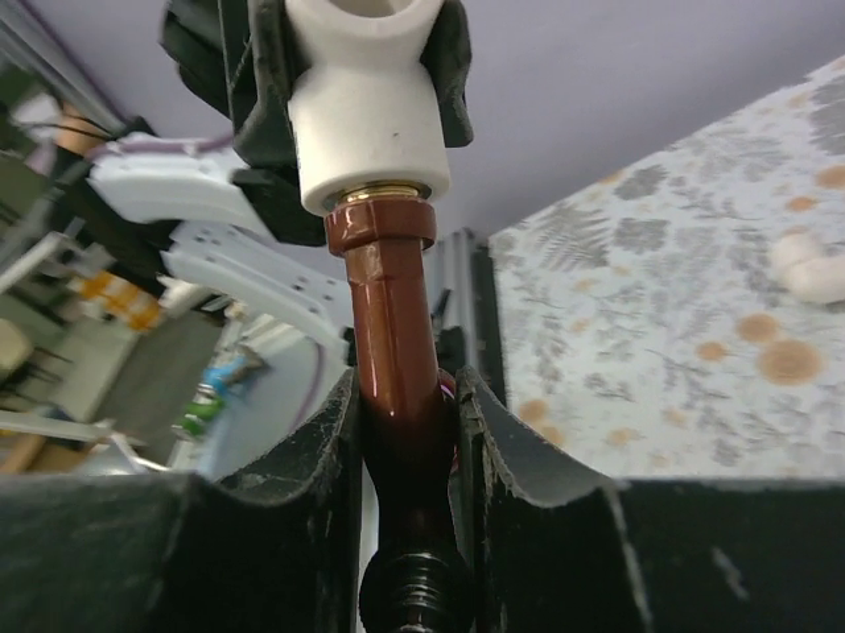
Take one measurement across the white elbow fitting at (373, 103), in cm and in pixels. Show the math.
Actual size ≈ 3.5 cm
Opposite edges: (288, 108), (436, 101)
Apparent size = √((436 - 288)² + (108 - 101)²) = 148 px
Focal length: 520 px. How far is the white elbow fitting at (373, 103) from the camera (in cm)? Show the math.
Depth = focal length · actual size / apparent size = 520 · 3.5 / 148 = 12.3 cm
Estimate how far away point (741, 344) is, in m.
0.417
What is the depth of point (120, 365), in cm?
422.7
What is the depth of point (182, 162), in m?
0.374
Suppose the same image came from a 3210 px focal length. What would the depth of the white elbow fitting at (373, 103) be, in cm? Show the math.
Depth = focal length · actual size / apparent size = 3210 · 3.5 / 148 = 75.9 cm
